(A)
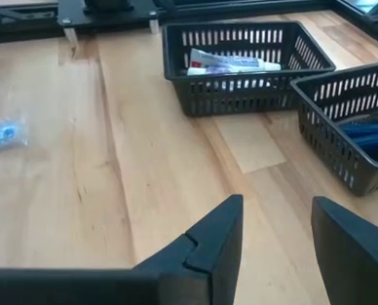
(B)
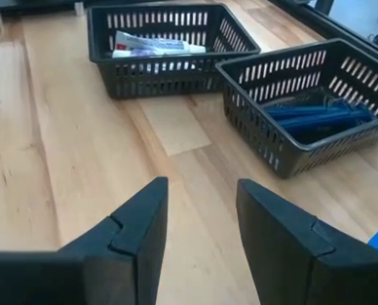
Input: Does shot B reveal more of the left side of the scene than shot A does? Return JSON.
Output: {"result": "no"}
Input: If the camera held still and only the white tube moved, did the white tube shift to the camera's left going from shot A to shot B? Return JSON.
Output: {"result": "yes"}
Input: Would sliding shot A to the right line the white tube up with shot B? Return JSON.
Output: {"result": "no"}
